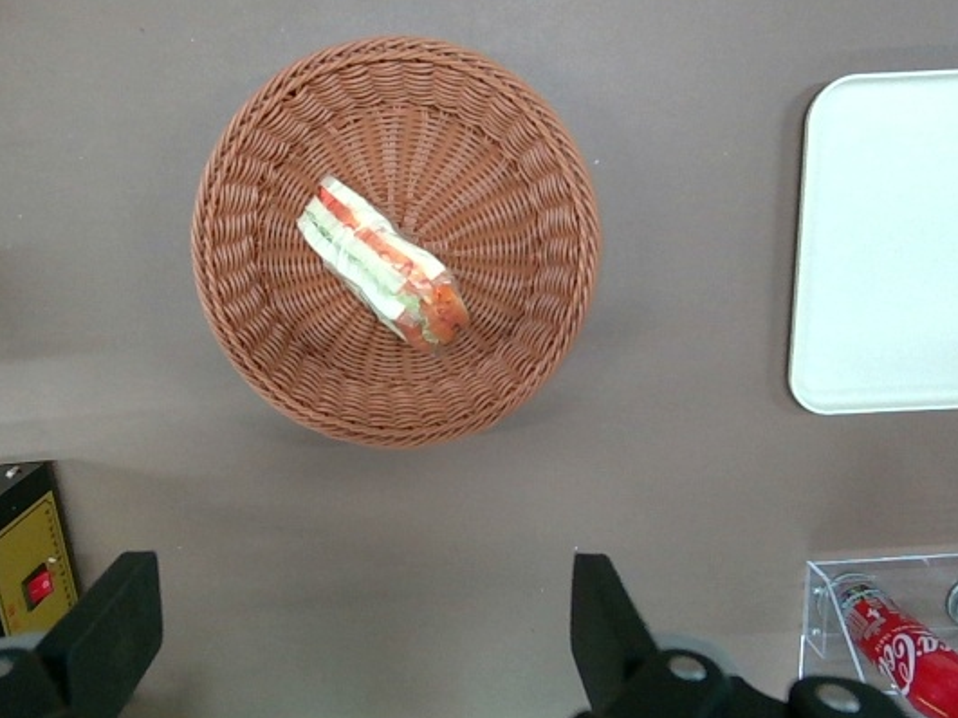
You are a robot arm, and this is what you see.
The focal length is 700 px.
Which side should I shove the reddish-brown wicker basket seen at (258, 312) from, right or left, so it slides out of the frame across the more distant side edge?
left

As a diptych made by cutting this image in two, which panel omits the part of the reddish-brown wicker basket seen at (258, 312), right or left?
right

